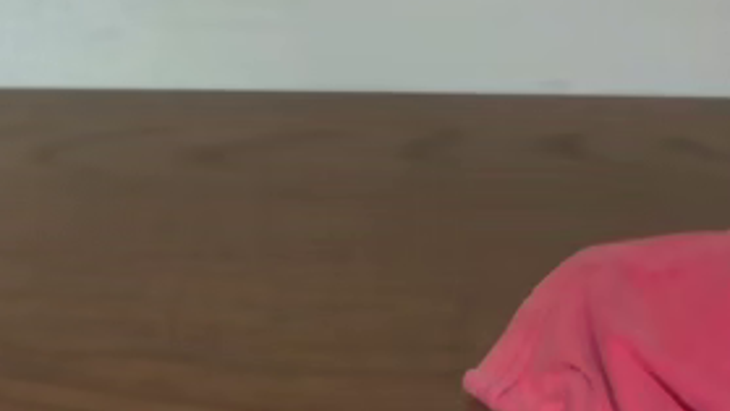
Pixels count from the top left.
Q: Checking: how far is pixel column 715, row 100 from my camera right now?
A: About 599 millimetres.
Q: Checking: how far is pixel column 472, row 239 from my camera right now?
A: About 446 millimetres.
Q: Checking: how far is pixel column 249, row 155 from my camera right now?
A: About 527 millimetres.
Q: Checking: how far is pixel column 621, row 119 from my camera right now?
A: About 574 millimetres.
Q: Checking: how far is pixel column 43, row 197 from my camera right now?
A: About 480 millimetres.
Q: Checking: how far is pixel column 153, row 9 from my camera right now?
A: About 593 millimetres.
